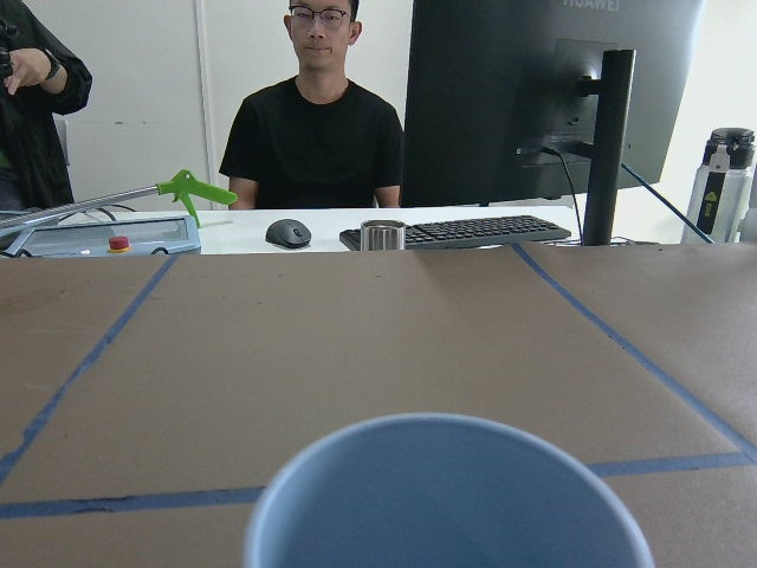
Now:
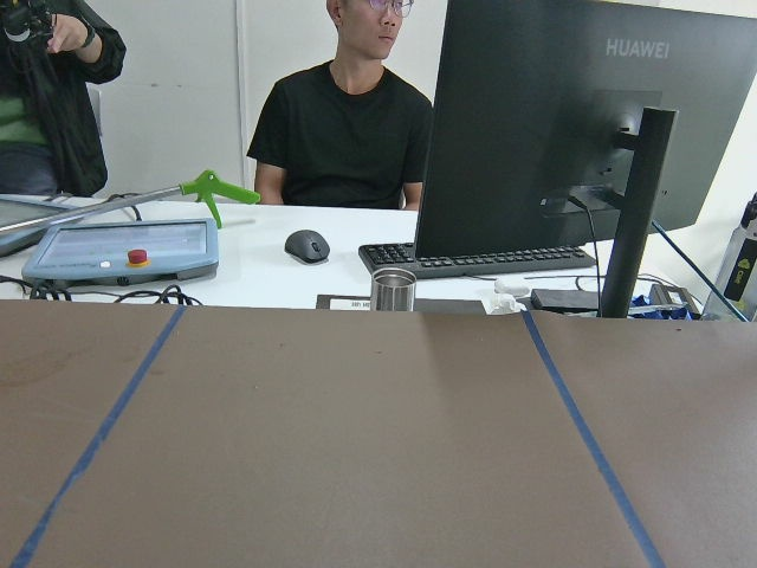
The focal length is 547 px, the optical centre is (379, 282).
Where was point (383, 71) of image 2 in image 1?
[348, 82]
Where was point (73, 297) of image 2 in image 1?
hidden
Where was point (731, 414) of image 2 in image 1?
[723, 298]
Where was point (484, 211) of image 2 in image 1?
[464, 158]
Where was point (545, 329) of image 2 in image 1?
[536, 254]
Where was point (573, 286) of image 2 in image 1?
hidden
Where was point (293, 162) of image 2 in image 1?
[265, 174]
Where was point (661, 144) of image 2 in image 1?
[623, 83]
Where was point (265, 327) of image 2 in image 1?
[261, 265]
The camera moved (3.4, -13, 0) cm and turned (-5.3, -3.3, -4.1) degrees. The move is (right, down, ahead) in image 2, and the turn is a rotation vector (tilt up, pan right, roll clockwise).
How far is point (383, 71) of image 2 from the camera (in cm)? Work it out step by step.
In image 1: (348, 82)
Lens distortion: small
Without the rotation = (348, 82) rotated by (5.3, 3.3, 4.1) degrees = (396, 22)
Disparity in y = 22 - 71 = -49 px
Pixels from centre = 22 - 282 = -260 px
Depth = (focal length · move down - pixels from centre · move ahead) / disparity = (547 · (-13) - (-260) · 0) / (-49) = (-7111 - 0) / (-49) = -7111 / (-49) = 145.1 cm
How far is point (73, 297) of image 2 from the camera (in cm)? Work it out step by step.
In image 1: hidden, so can't triangulate
Estimated depth ≈ 83.9 cm
